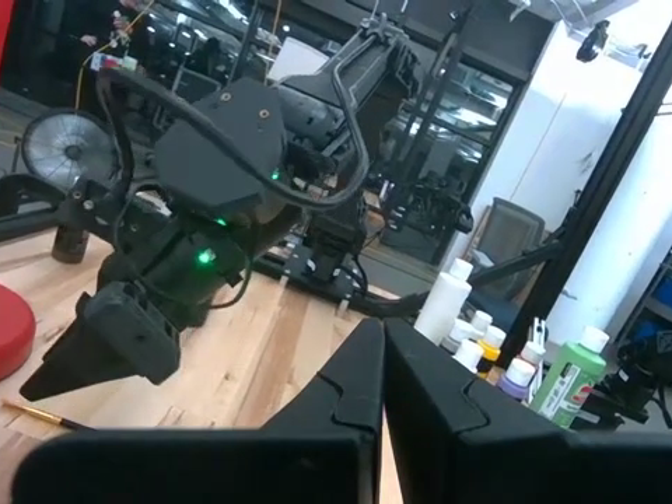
Q1. Check: pixel (37,387) nearer than 450 mm to camera?
1) Yes 2) No
A1. 1

Q2. please estimate depth for pixel (668,46)
1) 657 mm 2) 3114 mm 3) 302 mm 4) 1430 mm
A2. 1

Q3. Calculate the distance from pixel (37,387) to pixel (199,282).
1) 117 mm 2) 62 mm
A3. 1

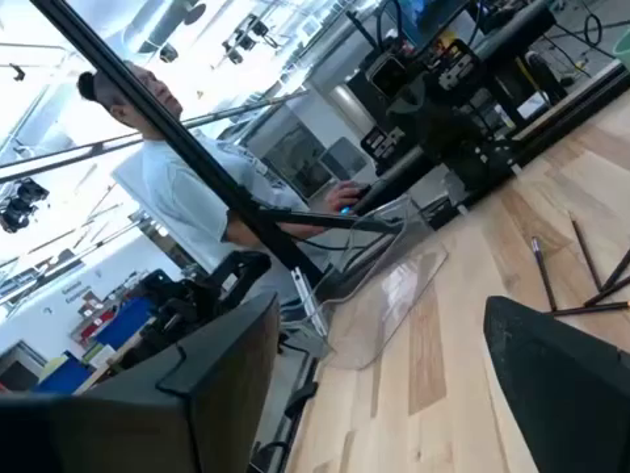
Q4. Check: pixel (629,157) nearer than 200 mm to camera?
1) No 2) Yes
A4. 1

Q5. please estimate depth for pixel (54,122)
1) 27621 mm 2) 7164 mm 3) 14067 mm 4) 3648 mm
A5. 4

Q6. Calculate the distance from pixel (593,230) to pixel (316,171).
1) 9676 mm 2) 4594 mm
A6. 2

